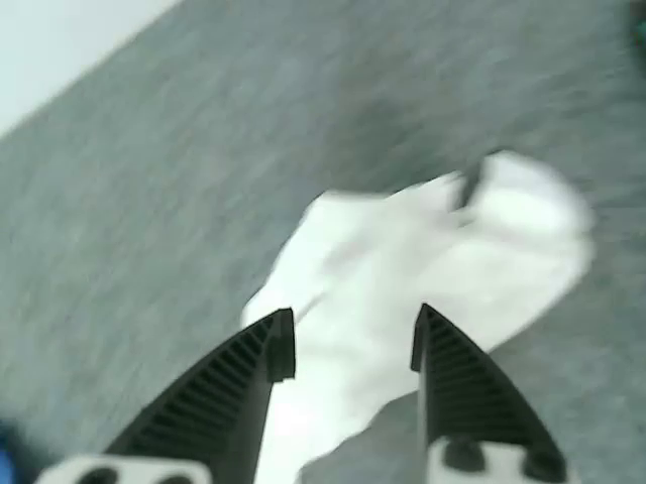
Question: Tell me how far into the scene the spot at (429, 192) sits, measured from the camera. (in inches) Round it. Reply in plain English.
Answer: The range from the camera to the spot at (429, 192) is 12 inches.

Question: The spot at (32, 134) vs the spot at (142, 467): is the first one farther from the camera? Write 1 for yes and 0 for no.
Answer: 1

Question: Between the spot at (49, 114) and the spot at (36, 53), what's the distance in inches? Round it. Reply in plain English.
Answer: The distance from the spot at (49, 114) to the spot at (36, 53) is 2 inches.

Question: What depth does the camera see the spot at (115, 308) at in inches? Round it. Reply in plain English.
Answer: Looking through the camera, the spot at (115, 308) is about 13 inches away.

